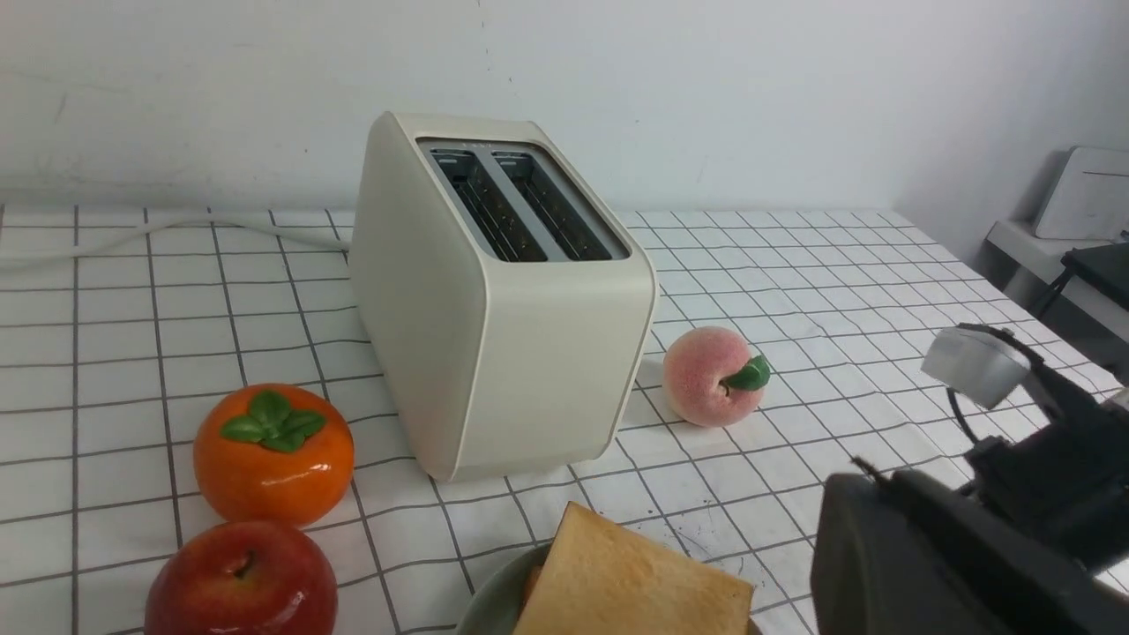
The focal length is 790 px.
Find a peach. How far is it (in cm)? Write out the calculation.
Location: (710, 376)
Endpoints: (675, 341), (749, 415)
Apparent size = √((749 - 675)² + (415 - 341)²) = 105 px
Actual size ≈ 7.6 cm
Depth = focal length × actual size / apparent size = 790 × 7.6 / 105 = 57.2 cm
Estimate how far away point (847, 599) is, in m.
0.102
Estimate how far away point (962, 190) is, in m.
1.140
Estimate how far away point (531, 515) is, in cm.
49.5
